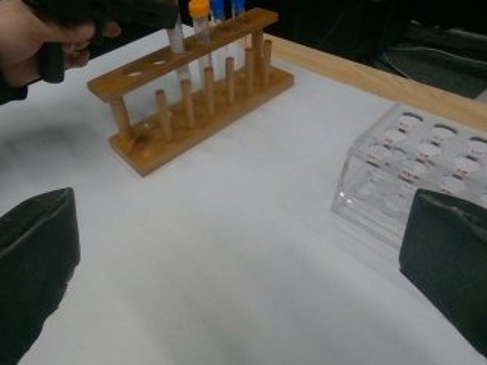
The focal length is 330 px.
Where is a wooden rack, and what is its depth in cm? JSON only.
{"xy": [148, 142], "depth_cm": 35.6}
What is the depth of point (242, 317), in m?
0.232
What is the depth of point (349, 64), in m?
0.500
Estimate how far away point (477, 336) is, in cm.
6.7
